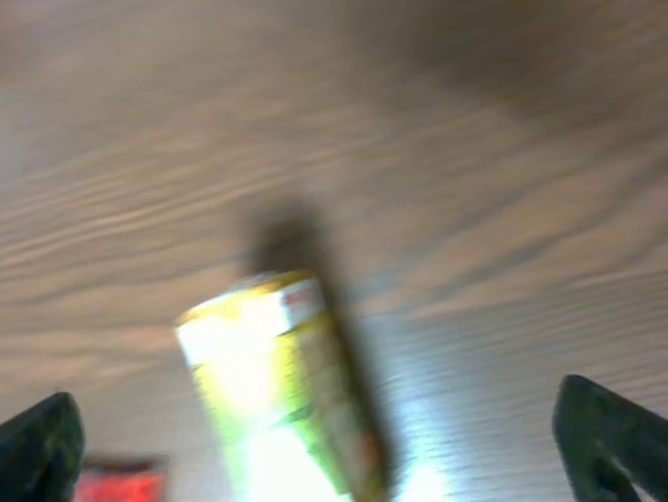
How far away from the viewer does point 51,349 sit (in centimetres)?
28.2

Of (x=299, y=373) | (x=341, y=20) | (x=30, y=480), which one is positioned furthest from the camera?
(x=341, y=20)

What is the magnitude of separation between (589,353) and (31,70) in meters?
0.335

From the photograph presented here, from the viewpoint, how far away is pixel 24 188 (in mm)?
281

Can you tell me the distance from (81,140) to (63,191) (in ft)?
0.105

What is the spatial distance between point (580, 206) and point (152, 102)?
0.724ft

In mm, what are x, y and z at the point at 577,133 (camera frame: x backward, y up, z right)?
(-214, 51, 105)

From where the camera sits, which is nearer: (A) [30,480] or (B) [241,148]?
(A) [30,480]

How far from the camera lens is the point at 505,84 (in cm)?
22.0

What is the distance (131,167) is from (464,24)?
187 mm

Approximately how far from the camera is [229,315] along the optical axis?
0.194 metres

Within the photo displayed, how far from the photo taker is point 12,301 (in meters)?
0.287

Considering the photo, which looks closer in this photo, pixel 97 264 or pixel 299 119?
pixel 299 119

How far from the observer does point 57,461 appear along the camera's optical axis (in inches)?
3.31

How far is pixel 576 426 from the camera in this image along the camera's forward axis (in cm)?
9.2

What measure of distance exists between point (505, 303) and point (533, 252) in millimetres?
26

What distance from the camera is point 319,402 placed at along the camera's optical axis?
0.668ft

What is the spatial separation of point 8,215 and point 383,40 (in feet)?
0.798

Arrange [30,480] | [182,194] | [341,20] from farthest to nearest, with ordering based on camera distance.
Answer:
[182,194], [341,20], [30,480]

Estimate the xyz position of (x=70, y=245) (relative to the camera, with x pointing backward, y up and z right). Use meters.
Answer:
(-0.275, 0.004, -0.155)

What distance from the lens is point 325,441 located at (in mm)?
197

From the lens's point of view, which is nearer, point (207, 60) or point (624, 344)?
point (624, 344)

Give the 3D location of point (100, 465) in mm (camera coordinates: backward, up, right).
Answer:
(-277, -127, -139)
